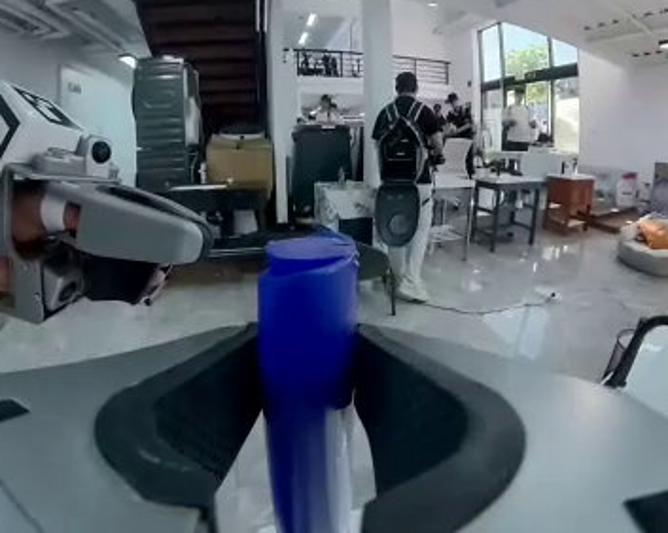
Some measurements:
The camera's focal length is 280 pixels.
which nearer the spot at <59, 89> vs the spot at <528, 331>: The spot at <528, 331>.
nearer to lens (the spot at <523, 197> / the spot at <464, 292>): The spot at <464, 292>.
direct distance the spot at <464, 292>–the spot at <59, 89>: 5.06 metres.
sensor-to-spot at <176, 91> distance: 2.00 metres.
